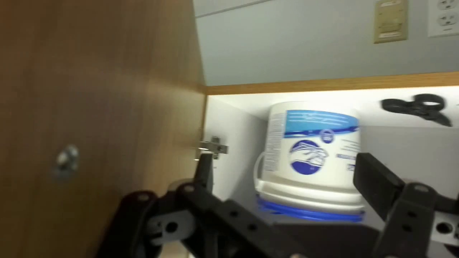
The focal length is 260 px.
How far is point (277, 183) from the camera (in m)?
0.448
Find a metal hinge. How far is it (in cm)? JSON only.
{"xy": [211, 146], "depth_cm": 48.5}
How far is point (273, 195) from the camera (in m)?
0.450
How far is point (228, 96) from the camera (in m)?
0.470
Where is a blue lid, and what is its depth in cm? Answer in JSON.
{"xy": [305, 214], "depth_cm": 41.6}
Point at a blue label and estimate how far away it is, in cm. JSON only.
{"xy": [308, 155], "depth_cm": 42.9}
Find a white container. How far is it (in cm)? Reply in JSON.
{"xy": [305, 187], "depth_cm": 42.5}
